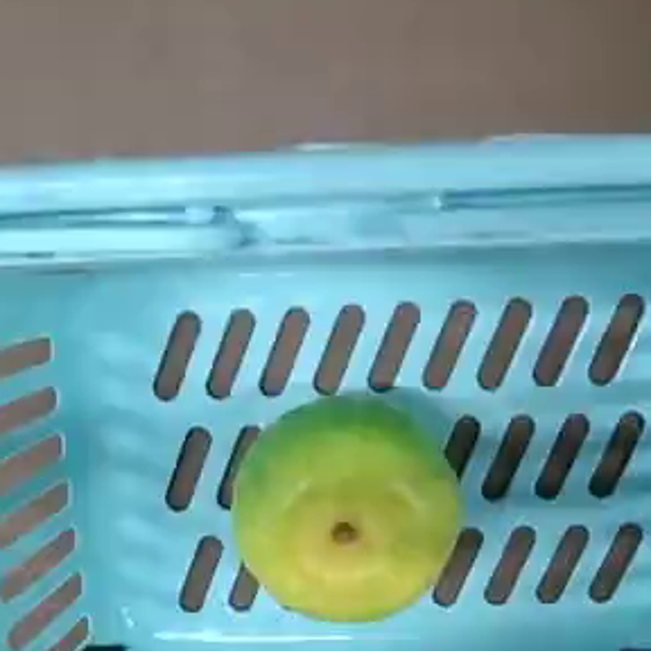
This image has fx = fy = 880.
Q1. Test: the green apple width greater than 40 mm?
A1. yes

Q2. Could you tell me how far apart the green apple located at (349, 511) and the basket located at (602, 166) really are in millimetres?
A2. roughly 170 mm

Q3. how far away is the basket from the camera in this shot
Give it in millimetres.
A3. roughly 157 mm

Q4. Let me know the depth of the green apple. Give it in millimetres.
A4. roughly 294 mm

